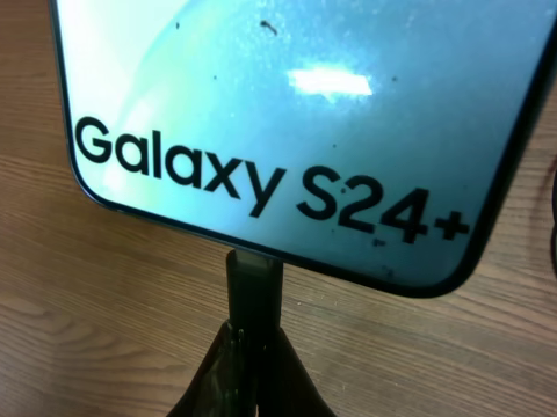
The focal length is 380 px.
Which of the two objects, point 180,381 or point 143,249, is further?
point 143,249

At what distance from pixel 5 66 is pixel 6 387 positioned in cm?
43.0

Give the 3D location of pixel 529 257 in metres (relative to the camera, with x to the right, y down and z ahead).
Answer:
(0.203, 0.040, 0.311)

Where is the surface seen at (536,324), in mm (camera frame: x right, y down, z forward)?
(201, 91, 300)

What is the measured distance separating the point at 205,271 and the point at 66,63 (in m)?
0.325

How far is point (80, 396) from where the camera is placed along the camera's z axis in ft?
1.236

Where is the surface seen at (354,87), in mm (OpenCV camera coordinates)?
(11, -17, 54)

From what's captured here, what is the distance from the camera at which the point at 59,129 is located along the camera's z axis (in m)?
0.465

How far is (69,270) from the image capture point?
41.4 centimetres

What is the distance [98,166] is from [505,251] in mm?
333

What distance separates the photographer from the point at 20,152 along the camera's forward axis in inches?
18.61

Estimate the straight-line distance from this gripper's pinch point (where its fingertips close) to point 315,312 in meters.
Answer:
0.255

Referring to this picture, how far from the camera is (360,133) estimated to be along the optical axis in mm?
56

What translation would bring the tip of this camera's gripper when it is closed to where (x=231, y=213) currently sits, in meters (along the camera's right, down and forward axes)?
(-0.004, -0.034, -0.028)

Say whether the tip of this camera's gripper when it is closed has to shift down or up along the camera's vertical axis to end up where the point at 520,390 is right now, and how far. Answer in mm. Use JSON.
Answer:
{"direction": "down", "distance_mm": 105}

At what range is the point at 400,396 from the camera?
31.0cm

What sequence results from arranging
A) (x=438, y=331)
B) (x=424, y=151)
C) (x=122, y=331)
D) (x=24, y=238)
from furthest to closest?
1. (x=24, y=238)
2. (x=122, y=331)
3. (x=438, y=331)
4. (x=424, y=151)

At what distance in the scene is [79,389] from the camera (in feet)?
1.244

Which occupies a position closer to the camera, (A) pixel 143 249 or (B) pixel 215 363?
(B) pixel 215 363

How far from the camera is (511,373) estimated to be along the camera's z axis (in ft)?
0.972

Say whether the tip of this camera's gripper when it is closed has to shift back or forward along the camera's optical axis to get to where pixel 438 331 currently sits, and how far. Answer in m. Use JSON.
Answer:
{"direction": "forward", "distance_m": 0.220}

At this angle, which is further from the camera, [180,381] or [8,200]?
[8,200]

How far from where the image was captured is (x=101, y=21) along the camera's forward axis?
5.9cm

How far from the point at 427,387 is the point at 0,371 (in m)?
0.446

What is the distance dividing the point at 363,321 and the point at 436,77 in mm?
306

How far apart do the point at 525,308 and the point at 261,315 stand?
30.1 centimetres

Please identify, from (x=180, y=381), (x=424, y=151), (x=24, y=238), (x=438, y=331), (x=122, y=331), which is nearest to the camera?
(x=424, y=151)
